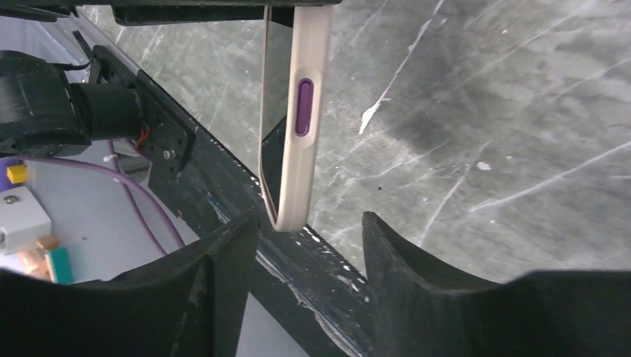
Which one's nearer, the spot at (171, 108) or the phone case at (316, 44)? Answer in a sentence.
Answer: Of the spot at (171, 108) and the phone case at (316, 44), the one in front from the camera's view is the phone case at (316, 44).
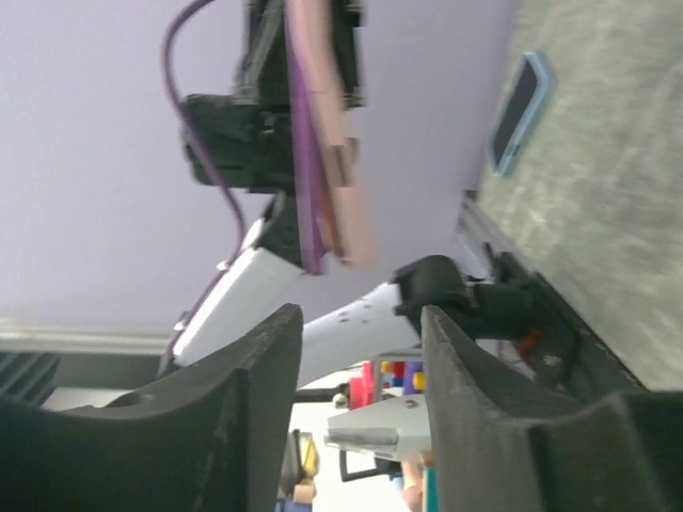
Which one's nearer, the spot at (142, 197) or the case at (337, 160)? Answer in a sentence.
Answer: Of the spot at (142, 197) and the case at (337, 160), the one in front from the camera's view is the case at (337, 160).
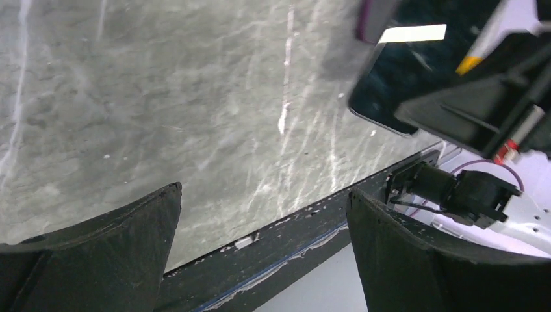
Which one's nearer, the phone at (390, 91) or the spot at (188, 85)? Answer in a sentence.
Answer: Of the phone at (390, 91) and the spot at (188, 85), the one in front from the camera's view is the spot at (188, 85).
